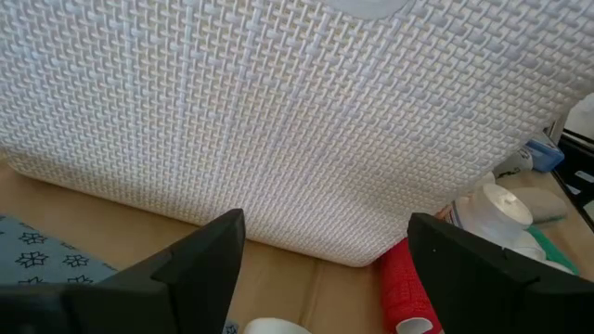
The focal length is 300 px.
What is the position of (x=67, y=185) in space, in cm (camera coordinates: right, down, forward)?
(-14.3, 0.9, 18.3)

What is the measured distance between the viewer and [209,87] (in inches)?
5.17

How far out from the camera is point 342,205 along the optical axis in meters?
0.171

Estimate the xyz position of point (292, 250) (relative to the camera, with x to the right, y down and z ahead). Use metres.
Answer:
(-0.005, 0.056, 0.208)

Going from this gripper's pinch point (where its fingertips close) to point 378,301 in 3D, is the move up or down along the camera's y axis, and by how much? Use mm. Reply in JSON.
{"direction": "down", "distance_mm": 72}

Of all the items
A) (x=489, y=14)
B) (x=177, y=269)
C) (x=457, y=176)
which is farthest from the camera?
(x=457, y=176)

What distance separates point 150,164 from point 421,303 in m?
0.186

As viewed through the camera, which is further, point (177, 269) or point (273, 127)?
point (273, 127)

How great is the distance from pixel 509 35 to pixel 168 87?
0.137m

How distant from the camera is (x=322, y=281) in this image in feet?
0.636

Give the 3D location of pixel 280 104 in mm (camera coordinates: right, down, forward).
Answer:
(-8, -29, 133)

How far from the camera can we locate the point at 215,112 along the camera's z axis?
13.9cm

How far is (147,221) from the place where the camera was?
0.190 meters

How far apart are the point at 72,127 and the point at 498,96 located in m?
0.201

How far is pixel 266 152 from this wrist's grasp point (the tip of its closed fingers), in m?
0.057

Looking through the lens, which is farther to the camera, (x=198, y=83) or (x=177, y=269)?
(x=198, y=83)

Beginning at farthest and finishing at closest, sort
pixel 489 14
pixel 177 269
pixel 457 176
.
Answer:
pixel 457 176 > pixel 489 14 > pixel 177 269

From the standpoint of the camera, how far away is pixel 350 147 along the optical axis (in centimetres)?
14.4

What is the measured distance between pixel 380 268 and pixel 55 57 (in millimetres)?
229

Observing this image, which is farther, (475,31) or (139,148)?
(139,148)

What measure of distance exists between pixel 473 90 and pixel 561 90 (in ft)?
0.110

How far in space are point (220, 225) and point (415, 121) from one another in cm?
9.4

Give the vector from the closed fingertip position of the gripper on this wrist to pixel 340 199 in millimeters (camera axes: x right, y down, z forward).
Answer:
(12, -3, 58)

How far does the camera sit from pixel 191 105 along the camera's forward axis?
138mm

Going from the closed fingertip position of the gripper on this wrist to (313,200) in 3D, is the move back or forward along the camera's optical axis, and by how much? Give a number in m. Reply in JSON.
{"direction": "forward", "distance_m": 0.061}

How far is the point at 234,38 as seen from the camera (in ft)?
0.382

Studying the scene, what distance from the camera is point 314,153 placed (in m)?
0.149
